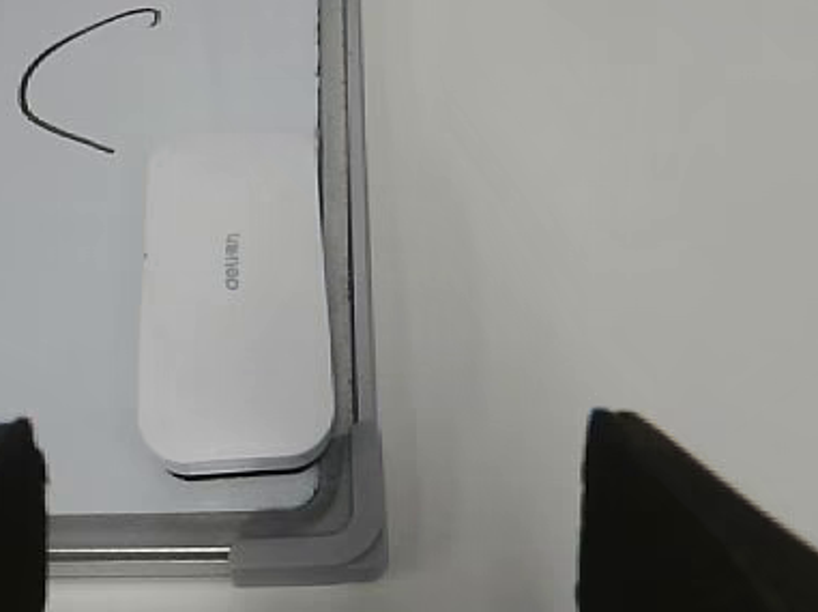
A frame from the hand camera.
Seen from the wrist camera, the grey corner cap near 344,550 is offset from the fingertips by 1.3 cm to the right.
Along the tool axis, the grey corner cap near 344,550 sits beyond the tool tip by 15.5 cm.
